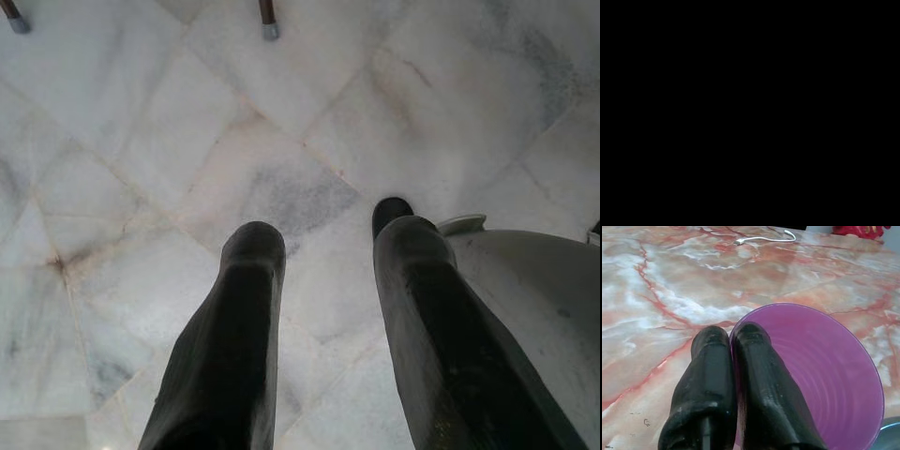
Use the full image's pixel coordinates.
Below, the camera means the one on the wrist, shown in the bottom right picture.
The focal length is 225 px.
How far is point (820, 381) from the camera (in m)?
0.142
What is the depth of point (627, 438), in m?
0.176
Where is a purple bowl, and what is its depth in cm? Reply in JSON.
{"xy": [822, 375], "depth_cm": 14.1}
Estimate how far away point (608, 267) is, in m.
0.379
